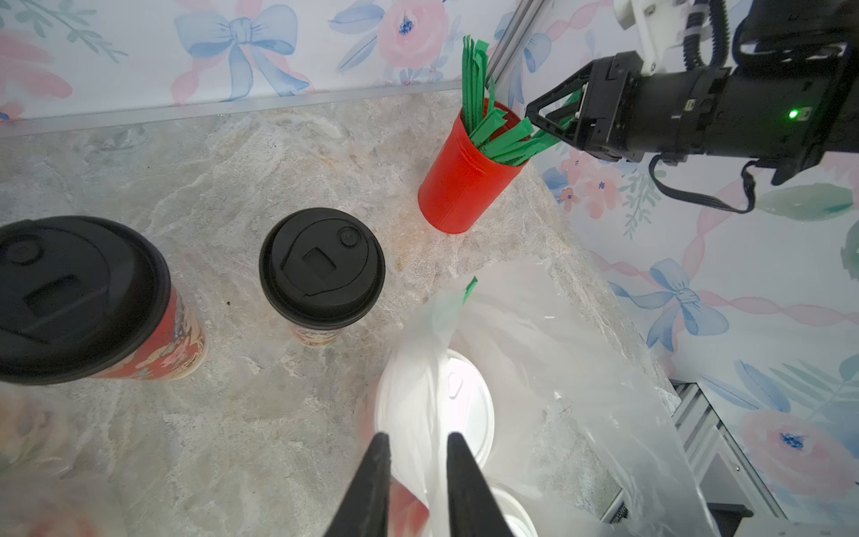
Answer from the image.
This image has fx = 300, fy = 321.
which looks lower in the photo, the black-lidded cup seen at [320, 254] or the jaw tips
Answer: The jaw tips.
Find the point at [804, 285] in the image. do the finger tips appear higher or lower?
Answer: Lower.
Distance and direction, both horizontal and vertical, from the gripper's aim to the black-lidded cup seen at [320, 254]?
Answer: Left by 7.2 cm, up by 0.4 cm.
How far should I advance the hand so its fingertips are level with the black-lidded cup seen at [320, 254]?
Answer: 13.2 cm.
